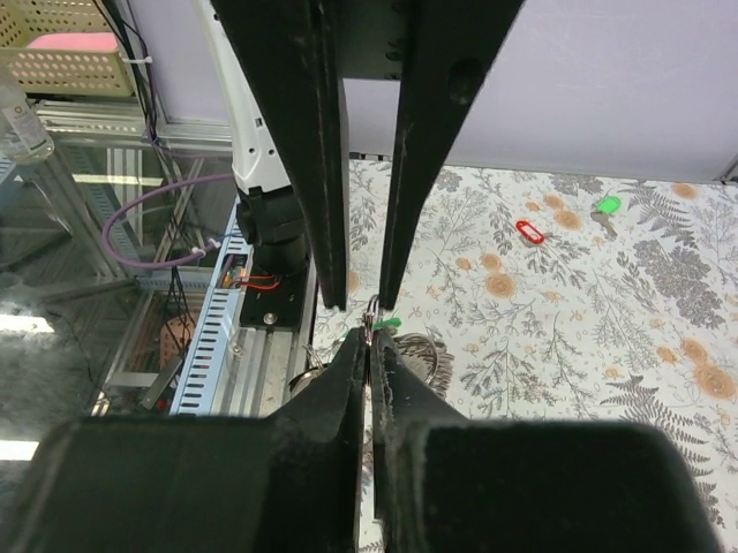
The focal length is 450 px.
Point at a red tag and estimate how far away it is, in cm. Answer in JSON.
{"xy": [528, 230], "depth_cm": 64.9}
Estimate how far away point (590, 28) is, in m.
0.631
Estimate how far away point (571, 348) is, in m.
0.532
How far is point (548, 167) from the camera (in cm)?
81.8
